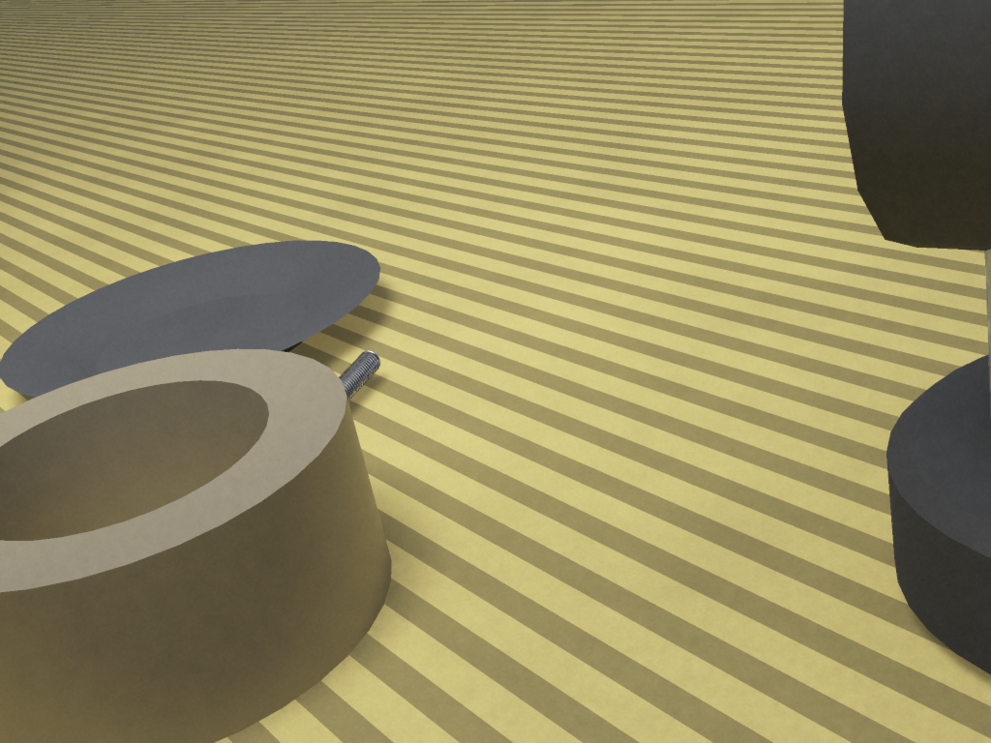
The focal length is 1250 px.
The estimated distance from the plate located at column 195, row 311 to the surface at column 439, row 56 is 51.9 centimetres.
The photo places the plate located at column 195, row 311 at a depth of 52.3 centimetres.
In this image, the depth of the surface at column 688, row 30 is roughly 88.5 centimetres.
